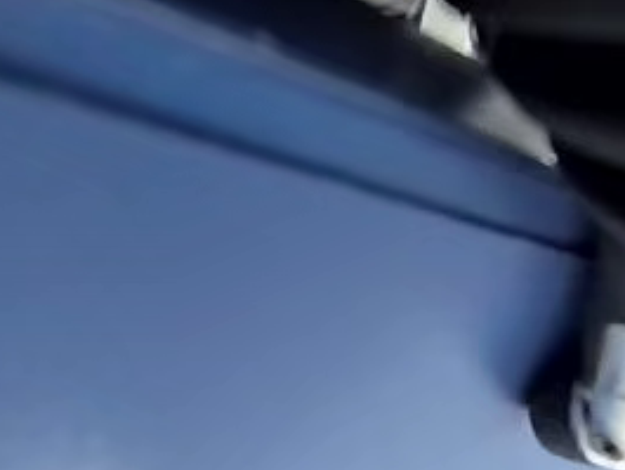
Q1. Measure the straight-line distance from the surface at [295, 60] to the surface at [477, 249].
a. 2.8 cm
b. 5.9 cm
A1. a. 2.8 cm

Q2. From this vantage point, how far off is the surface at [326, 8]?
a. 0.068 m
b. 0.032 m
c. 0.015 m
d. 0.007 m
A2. a. 0.068 m

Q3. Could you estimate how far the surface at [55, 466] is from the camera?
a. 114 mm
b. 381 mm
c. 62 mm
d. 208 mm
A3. c. 62 mm

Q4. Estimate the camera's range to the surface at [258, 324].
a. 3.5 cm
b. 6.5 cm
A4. b. 6.5 cm

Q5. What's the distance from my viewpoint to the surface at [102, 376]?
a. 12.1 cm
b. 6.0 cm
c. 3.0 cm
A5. b. 6.0 cm

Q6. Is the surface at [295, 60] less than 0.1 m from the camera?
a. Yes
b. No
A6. a. Yes

